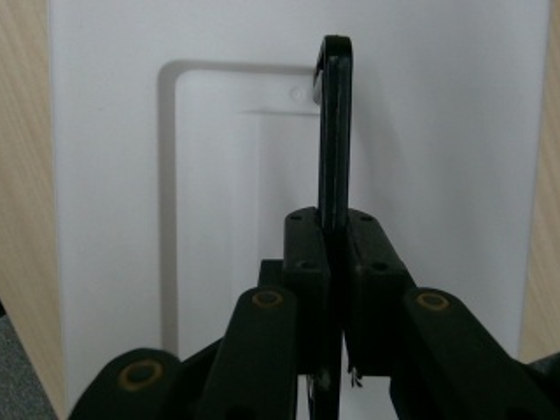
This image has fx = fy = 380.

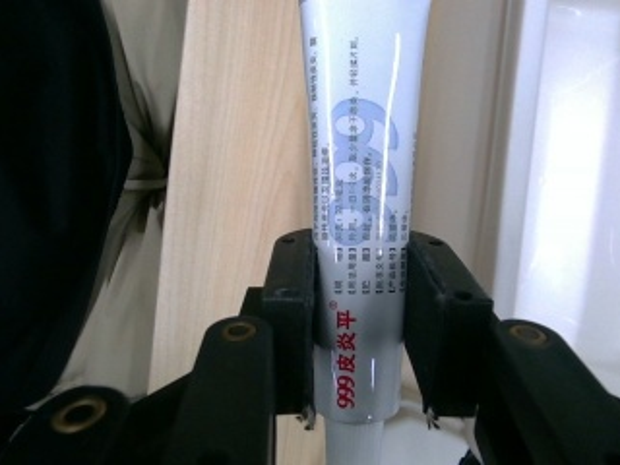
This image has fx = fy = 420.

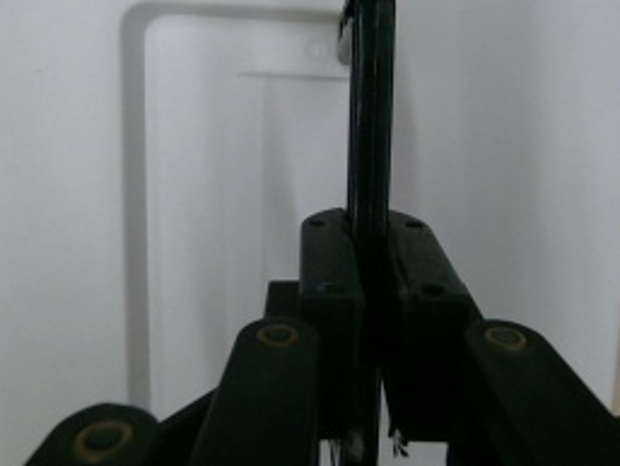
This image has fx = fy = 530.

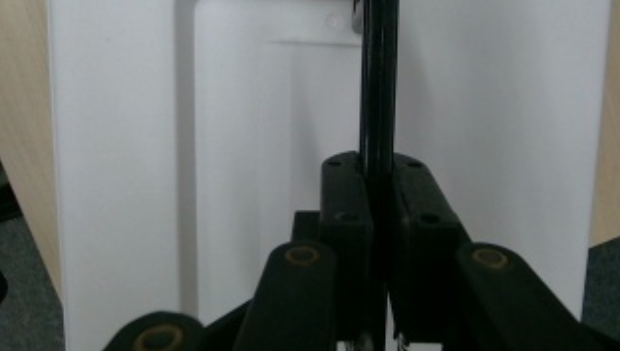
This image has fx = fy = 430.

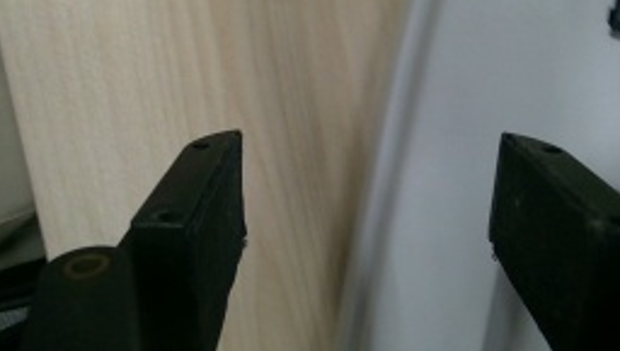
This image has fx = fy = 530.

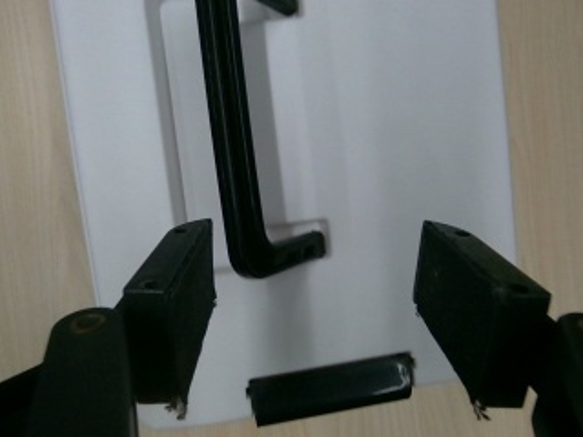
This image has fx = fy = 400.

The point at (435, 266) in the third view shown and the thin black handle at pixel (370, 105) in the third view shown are 1.1 inches apart.
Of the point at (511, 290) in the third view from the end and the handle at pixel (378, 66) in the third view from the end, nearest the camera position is the point at (511, 290) in the third view from the end.
